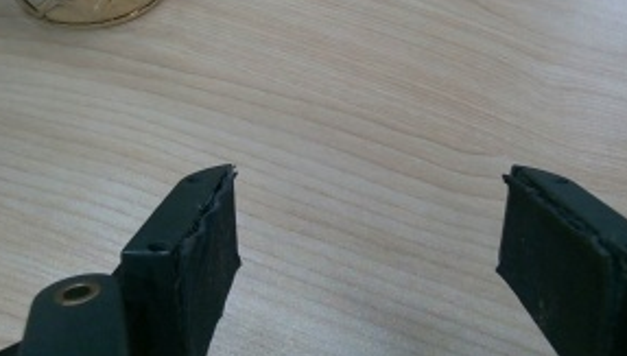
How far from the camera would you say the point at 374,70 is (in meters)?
0.197

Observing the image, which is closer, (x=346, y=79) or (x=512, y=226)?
(x=512, y=226)

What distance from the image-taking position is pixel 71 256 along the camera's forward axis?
5.73 inches

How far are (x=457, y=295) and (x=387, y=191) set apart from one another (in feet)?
0.136

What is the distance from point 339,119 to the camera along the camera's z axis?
18.1cm

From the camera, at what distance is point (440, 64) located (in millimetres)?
201

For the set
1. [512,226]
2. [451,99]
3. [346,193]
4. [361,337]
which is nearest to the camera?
[512,226]

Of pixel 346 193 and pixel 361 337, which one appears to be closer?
pixel 361 337

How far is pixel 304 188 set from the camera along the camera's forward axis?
162mm

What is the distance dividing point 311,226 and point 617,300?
0.319 ft

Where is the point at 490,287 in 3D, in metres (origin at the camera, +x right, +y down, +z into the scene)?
(0.054, 0.033, 0.144)

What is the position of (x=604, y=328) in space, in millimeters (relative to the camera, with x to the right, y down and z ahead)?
(44, 23, 70)

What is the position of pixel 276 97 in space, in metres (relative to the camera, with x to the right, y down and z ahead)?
(-0.014, -0.032, 0.186)

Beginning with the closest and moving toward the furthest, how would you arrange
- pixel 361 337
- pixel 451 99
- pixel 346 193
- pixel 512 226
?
1. pixel 512 226
2. pixel 361 337
3. pixel 346 193
4. pixel 451 99

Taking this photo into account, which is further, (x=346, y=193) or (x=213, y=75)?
(x=213, y=75)

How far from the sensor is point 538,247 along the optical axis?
0.088 meters

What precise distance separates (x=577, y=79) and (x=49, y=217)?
0.210 metres

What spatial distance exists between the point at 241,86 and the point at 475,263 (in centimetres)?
10.9

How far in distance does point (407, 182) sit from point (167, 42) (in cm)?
11.8

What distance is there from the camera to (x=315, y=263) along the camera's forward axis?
14.7 cm

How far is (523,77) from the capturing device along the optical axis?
0.650 feet

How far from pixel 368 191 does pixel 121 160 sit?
8.6cm

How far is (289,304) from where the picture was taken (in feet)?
0.457
